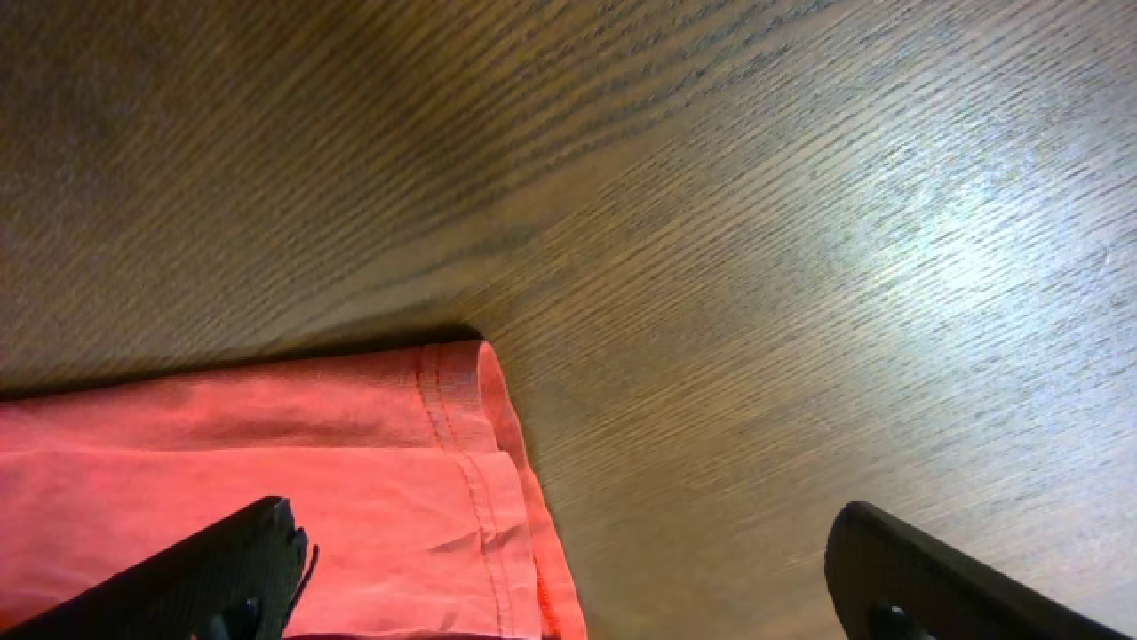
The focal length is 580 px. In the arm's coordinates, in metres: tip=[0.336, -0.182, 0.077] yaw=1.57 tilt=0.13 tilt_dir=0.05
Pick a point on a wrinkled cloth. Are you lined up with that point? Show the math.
Wrinkled cloth: at (373, 434)
Spot straight below the gripper: (562, 282)
Error right in the picture ~ -0.065 m
Error up in the picture ~ -0.057 m
Picture right, in the arm's axes = (cos(yaw), sin(yaw)) = (cos(1.57), sin(1.57)) = (0.001, 1.000)
Picture up, in the arm's axes = (-sin(yaw), cos(yaw)) = (-1.000, 0.001)
Move = error right * picture right + error up * picture up = -0.065 * (0.001, 1.000) + (-0.057) * (-1.000, 0.001) = (0.057, -0.065) m
New position = tip + move = (0.336, -0.182) + (0.057, -0.065) = (0.393, -0.247) m
Distance to move = sqrt(0.057**2 + (-0.065)**2) = 0.086 m
Lined up (within 0.02 m)? 0.086 >= 0.02, so no
